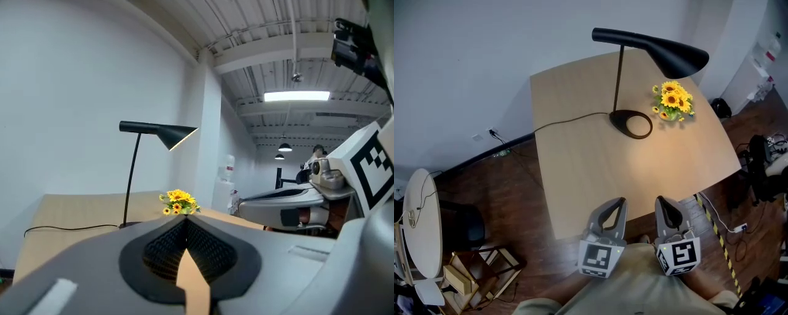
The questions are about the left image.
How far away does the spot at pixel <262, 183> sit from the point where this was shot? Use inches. ~199.1 inches
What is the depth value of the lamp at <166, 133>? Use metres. ~0.407 metres
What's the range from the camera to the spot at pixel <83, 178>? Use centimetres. ~57.9 centimetres
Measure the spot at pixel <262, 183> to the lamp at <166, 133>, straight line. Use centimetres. ~575.5 centimetres
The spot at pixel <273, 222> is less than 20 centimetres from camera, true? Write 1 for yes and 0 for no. 1
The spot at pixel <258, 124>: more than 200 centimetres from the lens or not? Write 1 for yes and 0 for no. 1
